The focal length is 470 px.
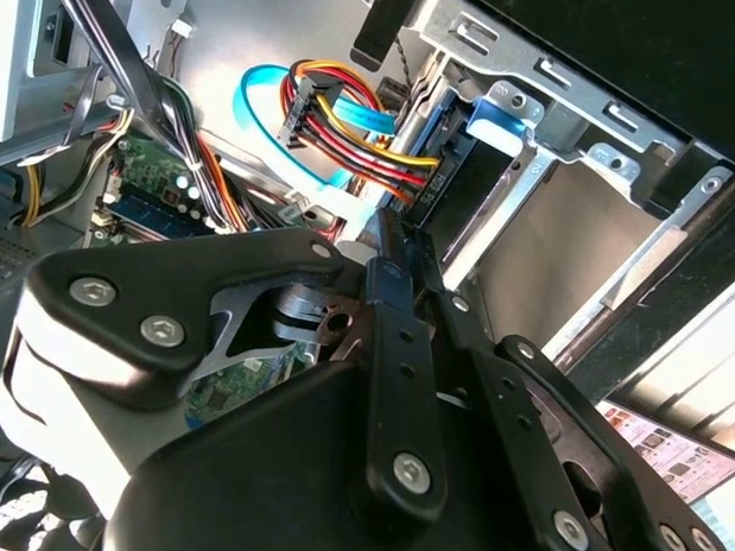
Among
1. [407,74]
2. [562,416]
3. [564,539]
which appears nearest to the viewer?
[564,539]

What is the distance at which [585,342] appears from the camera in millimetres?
155

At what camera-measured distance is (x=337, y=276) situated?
0.113 metres

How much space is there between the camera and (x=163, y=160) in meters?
0.300

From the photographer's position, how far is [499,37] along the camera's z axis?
115mm

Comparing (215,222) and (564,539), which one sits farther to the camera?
(215,222)

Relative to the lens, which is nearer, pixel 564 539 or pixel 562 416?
pixel 564 539

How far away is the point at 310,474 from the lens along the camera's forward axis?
0.218ft

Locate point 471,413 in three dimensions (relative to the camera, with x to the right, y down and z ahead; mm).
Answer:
(20, 27, 90)

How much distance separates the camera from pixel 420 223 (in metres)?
0.155

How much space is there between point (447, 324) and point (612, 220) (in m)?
0.118

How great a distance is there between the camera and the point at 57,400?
71 mm

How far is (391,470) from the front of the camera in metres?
0.063

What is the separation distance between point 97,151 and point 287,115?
20.8 centimetres

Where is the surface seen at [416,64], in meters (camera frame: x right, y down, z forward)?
(0.028, -0.122, 0.271)

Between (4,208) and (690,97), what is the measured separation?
0.393 meters

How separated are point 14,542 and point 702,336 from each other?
0.486 metres

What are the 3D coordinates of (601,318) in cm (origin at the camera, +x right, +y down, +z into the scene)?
(7.6, 1.4, 15.3)

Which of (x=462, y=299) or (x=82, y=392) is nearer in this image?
(x=82, y=392)

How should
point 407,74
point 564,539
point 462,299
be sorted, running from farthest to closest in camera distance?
point 407,74 > point 462,299 > point 564,539

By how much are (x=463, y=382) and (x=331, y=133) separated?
8.8 centimetres

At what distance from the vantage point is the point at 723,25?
107 mm

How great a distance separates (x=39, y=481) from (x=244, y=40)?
0.324 meters
